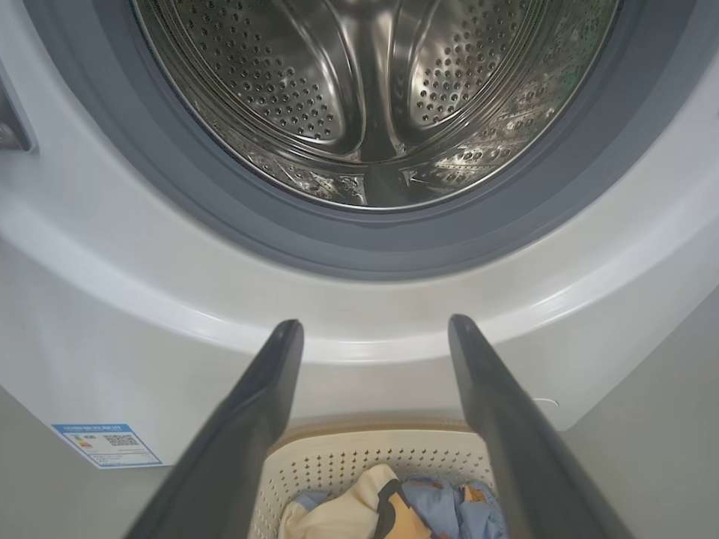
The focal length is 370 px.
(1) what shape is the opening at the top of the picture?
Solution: it's round, though only the lower part of it is in view.
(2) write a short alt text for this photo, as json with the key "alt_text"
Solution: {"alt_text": "a gripper in front of an open front-loading washing machine, with a basket of clothes below"}
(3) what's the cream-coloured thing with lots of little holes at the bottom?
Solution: a laundry basket
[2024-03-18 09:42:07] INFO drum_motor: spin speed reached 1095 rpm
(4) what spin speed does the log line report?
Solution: it reports a spin speed of 1095 rpm.
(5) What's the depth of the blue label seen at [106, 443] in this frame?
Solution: Approximately 0.371 metres
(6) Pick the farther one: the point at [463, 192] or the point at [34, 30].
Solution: The point at [463, 192]
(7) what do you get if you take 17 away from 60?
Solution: 43
